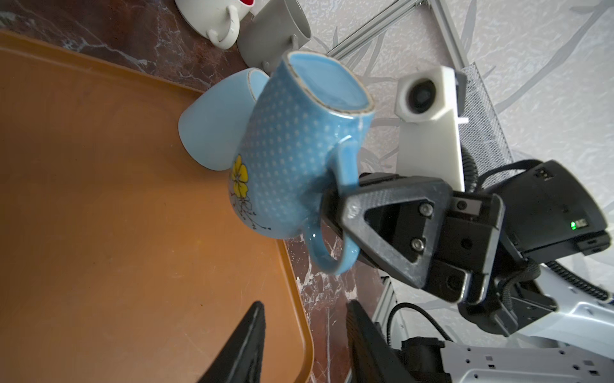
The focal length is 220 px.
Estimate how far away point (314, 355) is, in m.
0.330
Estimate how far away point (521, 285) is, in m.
0.213
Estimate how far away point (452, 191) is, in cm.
14.3
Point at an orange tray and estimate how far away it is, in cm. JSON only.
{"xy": [137, 270], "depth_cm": 18.0}
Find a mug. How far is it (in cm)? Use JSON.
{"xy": [312, 116], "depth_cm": 10.2}
